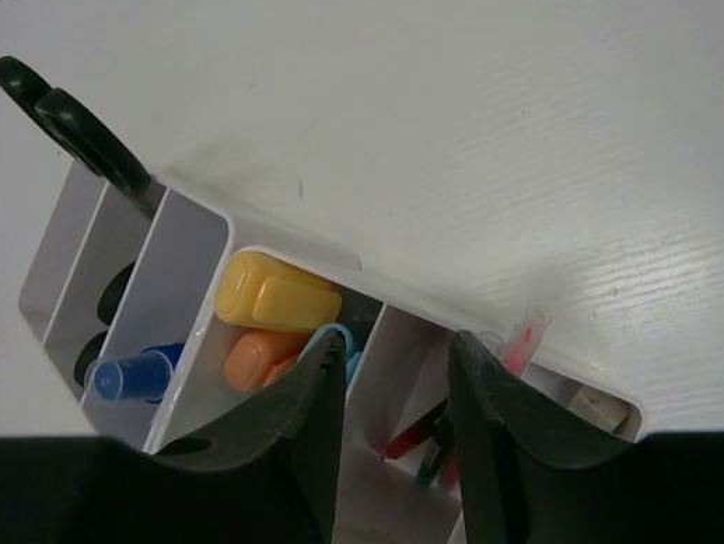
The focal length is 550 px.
The white stepped desk organiser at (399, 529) sits 117 mm from the gripper's fingertips.
